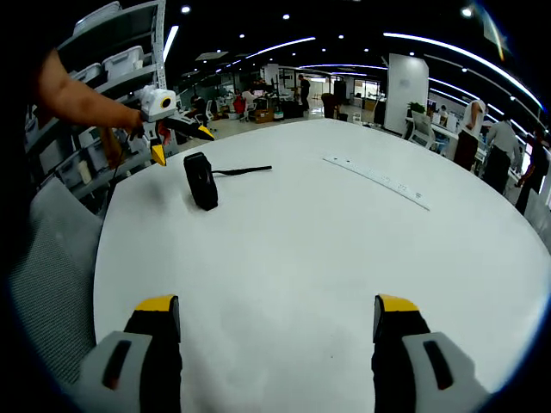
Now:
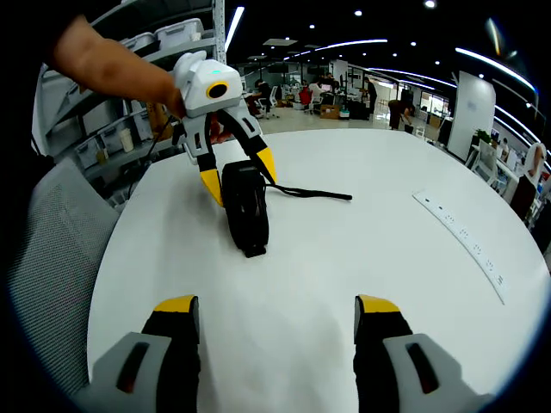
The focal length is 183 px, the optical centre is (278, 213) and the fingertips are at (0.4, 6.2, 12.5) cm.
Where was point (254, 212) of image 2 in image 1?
[205, 180]
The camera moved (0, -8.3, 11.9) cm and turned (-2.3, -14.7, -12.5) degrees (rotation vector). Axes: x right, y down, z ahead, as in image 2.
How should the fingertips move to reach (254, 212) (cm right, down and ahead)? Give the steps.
Same point in image 1: (205, 180)
Lens distortion: too large to triangulate
Estimated depth ≈ 18.8 cm
Right of the camera = (x − centre x) × depth ÷ focal length = (254 − 278) × 18.8 ÷ 183 = -2.5 cm
Down from the camera = (y − centre y) × depth ÷ focal length = (212 − 213) × 18.8 ÷ 183 = -0.1 cm
From the fingertips = (right, down, depth) − fingertips = (-2.5, -0.1, 18.8) − (0.4, 6.2, 12.5) = (-2.9, -6.3, 6.3) cm
Between the fingers? no
